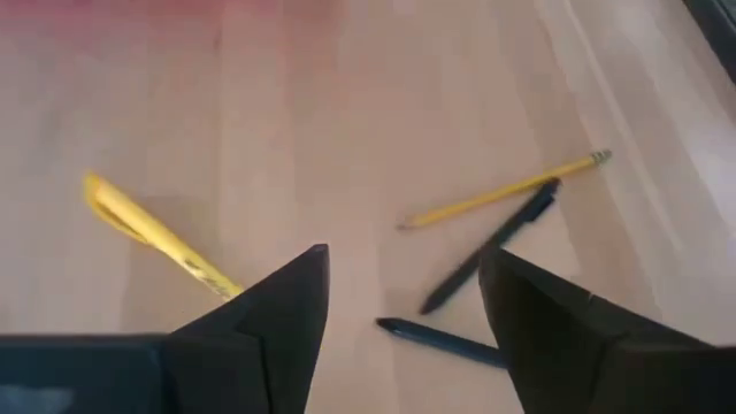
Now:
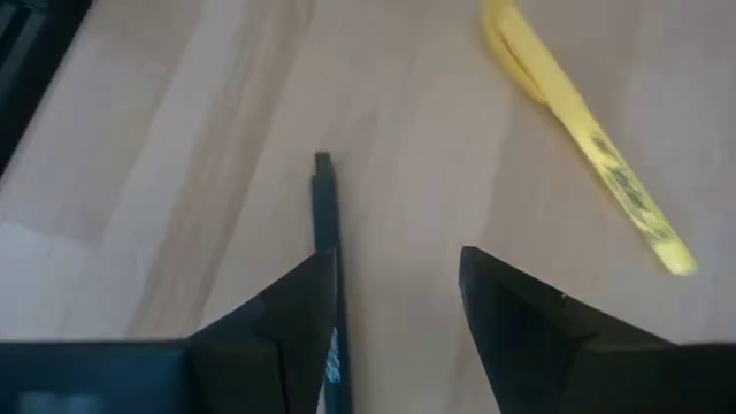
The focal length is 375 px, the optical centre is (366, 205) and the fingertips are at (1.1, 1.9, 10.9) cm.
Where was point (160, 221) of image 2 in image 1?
out of view
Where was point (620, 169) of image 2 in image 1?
[208, 276]
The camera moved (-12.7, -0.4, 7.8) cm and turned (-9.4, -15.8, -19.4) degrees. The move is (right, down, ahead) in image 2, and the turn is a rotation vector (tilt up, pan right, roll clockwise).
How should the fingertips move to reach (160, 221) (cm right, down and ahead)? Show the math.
Same point in image 1: out of view, so can't triangulate
Depth: about 13.6 cm
Right of the camera = (x - centre x) * depth / focal length = (160 - 366) * 13.6 / 375 = -7.5 cm
Down from the camera = (y - centre y) * depth / focal length = (221 - 205) * 13.6 / 375 = 0.6 cm
From the fingertips = (right, down, depth) - fingertips = (-7.5, 0.6, 13.6) - (1.1, 1.9, 10.9) = (-8.6, -1.3, 2.7) cm
Between the fingers? no
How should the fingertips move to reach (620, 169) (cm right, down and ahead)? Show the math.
Same point in image 1: (208, 276)
Lens distortion: small
With the camera's turn undone = (208, 276) rotated by (9.4, 15.8, 19.4) degrees = (316, 176)
Shift in x = 316 - 620 = -304 px
Pixels from centre = 316 - 366 = -50 px
Depth = (focal length * move right - pixels from centre * move ahead) / shift = (375 * (-12.7) - (-50) * 7.8) / (-304) = (-4762.5 - (-390)) / (-304) = -4372.5 / (-304) = 14.4 cm
Right of the camera = (x - centre x) * depth / focal length = (620 - 366) * 14.4 / 375 = 9.8 cm
Down from the camera = (y - centre y) * depth / focal length = (169 - 205) * 14.4 / 375 = -1.4 cm
From the fingertips = (right, down, depth) - fingertips = (9.8, -1.4, 14.4) - (1.1, 1.9, 10.9) = (8.7, -3.3, 3.5) cm
Between the fingers? no
